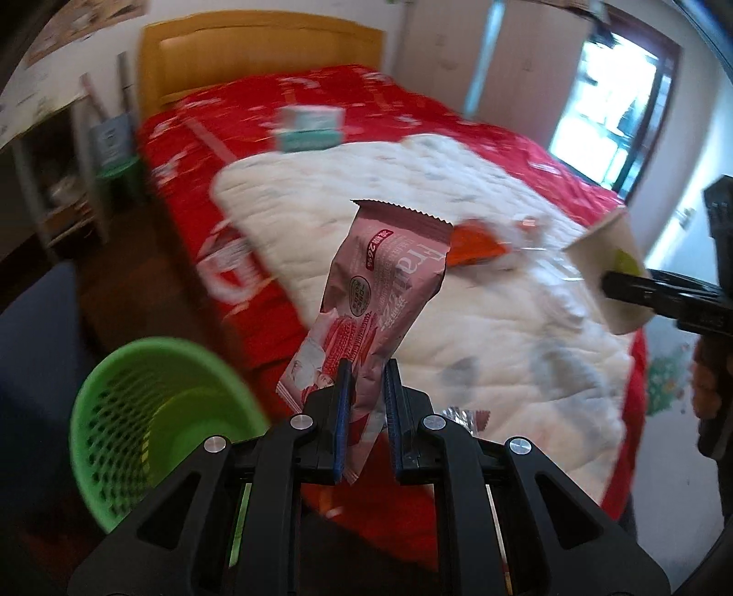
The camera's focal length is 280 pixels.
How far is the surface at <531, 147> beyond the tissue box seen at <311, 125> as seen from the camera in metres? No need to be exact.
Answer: 0.63 m.
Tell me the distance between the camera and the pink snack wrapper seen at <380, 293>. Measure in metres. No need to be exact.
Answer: 0.12 m.
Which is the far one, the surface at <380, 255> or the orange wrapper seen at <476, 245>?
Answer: The orange wrapper seen at <476, 245>.
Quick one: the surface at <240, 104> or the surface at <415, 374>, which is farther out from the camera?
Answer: The surface at <240, 104>.
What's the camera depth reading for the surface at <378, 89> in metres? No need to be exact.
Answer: 1.40 m.
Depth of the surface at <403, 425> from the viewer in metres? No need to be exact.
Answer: 0.08 m.
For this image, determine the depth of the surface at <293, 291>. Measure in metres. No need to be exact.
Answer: 0.30 m.
